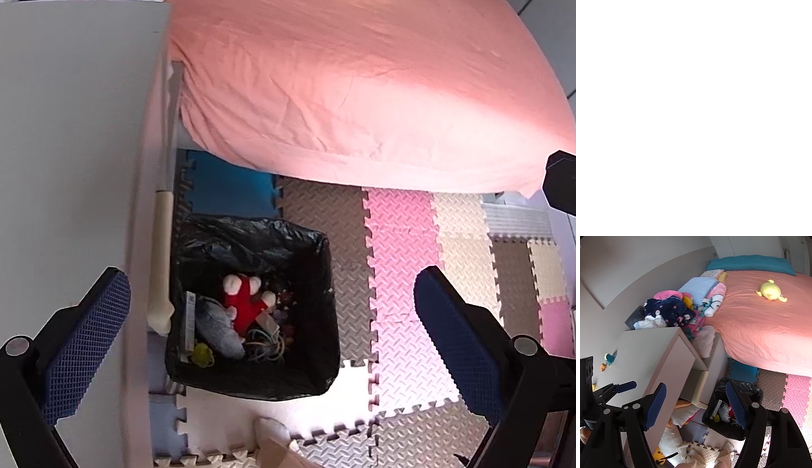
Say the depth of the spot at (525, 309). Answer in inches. Approximately 48.2 in
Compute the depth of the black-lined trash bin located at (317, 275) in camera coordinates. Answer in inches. Approximately 31.3 in
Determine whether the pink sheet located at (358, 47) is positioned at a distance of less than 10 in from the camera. No
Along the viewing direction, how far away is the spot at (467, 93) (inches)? Approximately 32.2 in
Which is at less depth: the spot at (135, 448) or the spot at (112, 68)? The spot at (135, 448)
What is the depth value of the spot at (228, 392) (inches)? Approximately 24.9 in
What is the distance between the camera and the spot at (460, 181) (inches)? Approximately 44.4 in
